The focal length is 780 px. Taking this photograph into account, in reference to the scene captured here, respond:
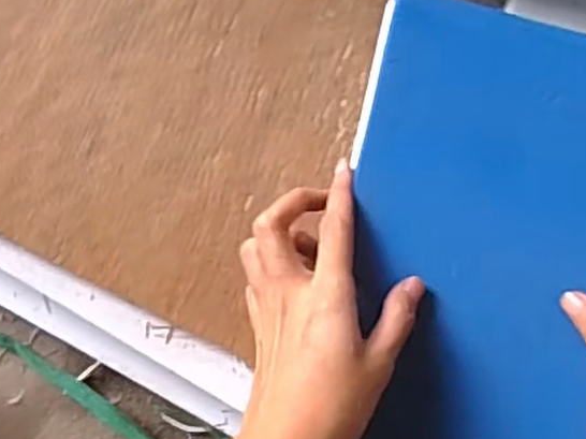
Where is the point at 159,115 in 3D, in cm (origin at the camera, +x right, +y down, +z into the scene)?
(-7.3, -5.7, 42.7)

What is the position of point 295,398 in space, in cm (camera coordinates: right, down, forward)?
(0.1, 8.0, 34.7)

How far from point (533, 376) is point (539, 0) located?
21.5 centimetres

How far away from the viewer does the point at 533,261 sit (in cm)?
40.4

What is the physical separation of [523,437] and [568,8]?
0.243 metres

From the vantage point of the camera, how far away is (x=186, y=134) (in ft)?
1.401

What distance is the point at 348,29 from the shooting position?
1.424 feet

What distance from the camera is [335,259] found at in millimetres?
376

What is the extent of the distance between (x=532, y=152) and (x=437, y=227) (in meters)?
0.063

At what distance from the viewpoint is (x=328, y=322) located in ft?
1.169

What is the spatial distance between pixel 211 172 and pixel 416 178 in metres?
0.111

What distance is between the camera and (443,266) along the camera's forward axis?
40.4 centimetres

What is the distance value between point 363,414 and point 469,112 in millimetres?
167

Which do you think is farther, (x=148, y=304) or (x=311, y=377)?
(x=148, y=304)

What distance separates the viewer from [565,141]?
1.340ft

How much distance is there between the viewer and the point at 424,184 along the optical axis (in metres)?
0.411

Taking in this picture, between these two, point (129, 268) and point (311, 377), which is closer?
point (311, 377)

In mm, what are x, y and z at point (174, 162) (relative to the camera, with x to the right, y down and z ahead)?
(-65, -31, 426)

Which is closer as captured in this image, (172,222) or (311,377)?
(311,377)

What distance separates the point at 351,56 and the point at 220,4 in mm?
78

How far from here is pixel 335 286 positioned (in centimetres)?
36.7
